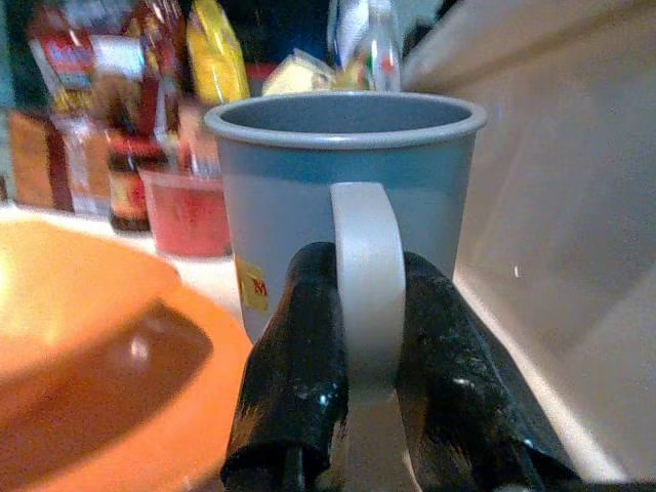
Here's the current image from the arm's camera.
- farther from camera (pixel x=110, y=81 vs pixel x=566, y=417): pixel x=110, y=81
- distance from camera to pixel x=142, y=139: 19.5 in
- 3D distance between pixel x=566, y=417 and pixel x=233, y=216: 6.2 in
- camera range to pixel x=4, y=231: 9.8 in
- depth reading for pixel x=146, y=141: 19.3 in
